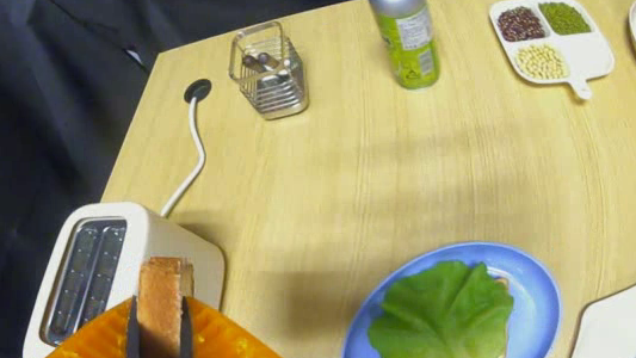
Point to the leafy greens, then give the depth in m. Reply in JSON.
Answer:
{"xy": [442, 328], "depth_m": 0.312}

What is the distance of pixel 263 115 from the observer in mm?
533

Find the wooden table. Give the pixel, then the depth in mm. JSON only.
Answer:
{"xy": [437, 176], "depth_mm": 420}

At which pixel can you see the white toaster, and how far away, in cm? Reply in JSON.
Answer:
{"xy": [103, 271], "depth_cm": 29.4}

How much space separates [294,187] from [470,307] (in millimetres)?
264

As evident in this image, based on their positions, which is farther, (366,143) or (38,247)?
(38,247)

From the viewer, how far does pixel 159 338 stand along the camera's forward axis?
11.6cm

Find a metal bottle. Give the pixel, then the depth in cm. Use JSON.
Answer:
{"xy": [402, 20], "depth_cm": 36.8}

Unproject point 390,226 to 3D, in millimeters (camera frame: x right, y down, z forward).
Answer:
(80, 56, 411)

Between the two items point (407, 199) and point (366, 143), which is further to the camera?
point (366, 143)

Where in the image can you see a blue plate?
[530,343]

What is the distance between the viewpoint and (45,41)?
0.700 meters

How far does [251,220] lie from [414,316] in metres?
0.240

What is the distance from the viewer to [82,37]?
0.769 metres

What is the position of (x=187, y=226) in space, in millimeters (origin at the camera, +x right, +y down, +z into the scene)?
(-167, 73, 491)

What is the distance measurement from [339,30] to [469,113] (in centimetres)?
26.7

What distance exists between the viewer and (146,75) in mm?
935

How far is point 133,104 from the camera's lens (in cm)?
94.1

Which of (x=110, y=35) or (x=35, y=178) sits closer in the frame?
(x=35, y=178)

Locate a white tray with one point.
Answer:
(613, 338)

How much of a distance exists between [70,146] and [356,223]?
0.786 metres

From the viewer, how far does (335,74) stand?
1.767ft

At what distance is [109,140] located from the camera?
0.902 meters
